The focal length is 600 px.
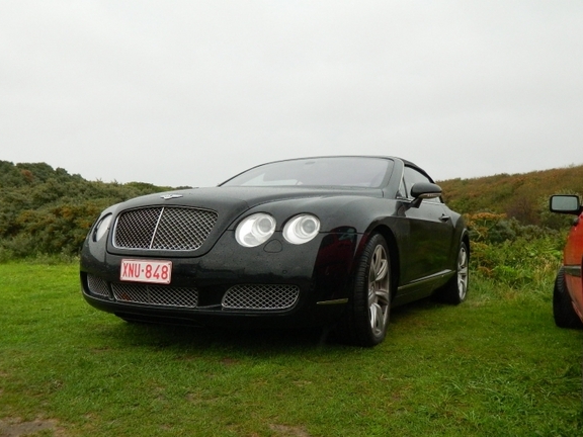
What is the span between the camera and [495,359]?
3.40 meters

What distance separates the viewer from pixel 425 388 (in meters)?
2.82

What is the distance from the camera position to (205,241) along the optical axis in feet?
11.2

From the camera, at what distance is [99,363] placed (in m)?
3.24

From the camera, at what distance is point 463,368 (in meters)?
3.17

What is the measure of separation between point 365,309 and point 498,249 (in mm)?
6736

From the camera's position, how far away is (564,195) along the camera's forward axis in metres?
4.05

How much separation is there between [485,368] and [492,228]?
8.93 meters

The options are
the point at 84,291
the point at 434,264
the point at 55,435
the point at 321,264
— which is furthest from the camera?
the point at 434,264

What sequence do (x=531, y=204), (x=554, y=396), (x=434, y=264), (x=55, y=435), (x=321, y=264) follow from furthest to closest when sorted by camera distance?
1. (x=531, y=204)
2. (x=434, y=264)
3. (x=321, y=264)
4. (x=554, y=396)
5. (x=55, y=435)

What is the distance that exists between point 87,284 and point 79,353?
0.60m

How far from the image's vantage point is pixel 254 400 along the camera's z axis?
8.80 feet

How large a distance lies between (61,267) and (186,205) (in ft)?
20.4

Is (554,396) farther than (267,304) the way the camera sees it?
No

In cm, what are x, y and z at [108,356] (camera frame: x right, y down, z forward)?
(-103, 78, 340)

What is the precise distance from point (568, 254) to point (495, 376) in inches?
45.2

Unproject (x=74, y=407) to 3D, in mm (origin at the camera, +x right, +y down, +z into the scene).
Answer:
(-932, 810, 2583)

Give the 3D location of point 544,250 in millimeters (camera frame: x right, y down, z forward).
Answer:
(3934, 497, 9411)

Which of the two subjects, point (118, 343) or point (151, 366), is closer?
point (151, 366)

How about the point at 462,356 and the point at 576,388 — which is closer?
the point at 576,388

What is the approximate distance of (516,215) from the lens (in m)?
21.2

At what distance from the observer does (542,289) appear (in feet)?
22.4

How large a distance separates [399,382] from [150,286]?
1.52 metres
